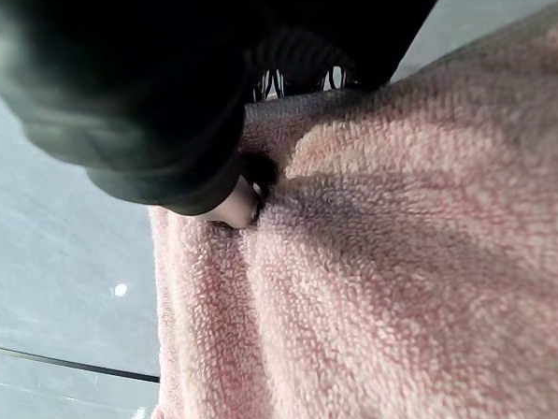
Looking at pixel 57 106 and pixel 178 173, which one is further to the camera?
pixel 178 173

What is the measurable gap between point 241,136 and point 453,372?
90 millimetres

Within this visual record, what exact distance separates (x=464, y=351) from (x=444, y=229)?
0.037 meters

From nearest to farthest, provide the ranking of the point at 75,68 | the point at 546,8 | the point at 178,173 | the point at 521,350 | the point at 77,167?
1. the point at 75,68
2. the point at 178,173
3. the point at 521,350
4. the point at 546,8
5. the point at 77,167

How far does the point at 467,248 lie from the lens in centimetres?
9.9

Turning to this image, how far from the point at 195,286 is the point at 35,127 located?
2.15 inches

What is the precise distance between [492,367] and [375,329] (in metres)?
0.032

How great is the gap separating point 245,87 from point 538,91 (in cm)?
9.8

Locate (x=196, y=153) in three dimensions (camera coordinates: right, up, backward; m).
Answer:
(-0.018, 0.012, -0.064)

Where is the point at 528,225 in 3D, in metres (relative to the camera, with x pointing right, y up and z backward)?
(0.080, -0.005, -0.096)

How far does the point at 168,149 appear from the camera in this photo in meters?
0.057

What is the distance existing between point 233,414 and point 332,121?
0.088 metres

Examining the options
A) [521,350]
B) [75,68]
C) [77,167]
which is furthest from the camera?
[77,167]

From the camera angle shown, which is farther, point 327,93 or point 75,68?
point 327,93

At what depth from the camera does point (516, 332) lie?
8.8cm

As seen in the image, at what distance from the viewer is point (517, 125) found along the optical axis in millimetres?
100

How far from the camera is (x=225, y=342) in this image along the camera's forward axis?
8.2cm

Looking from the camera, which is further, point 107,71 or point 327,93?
point 327,93

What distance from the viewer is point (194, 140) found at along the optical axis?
6.1cm

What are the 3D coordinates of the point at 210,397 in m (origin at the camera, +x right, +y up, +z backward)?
(-0.019, -0.052, -0.078)

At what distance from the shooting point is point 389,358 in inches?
3.51

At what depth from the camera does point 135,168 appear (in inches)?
2.28

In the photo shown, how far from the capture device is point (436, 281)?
0.096 m
